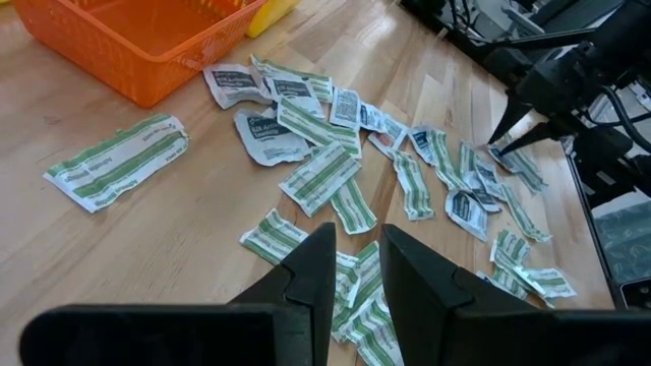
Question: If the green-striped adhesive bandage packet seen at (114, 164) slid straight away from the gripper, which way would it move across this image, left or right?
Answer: Left.

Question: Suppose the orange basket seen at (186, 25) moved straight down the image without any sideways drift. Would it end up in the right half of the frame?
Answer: No.

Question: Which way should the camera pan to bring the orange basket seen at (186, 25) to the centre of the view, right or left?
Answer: Left.

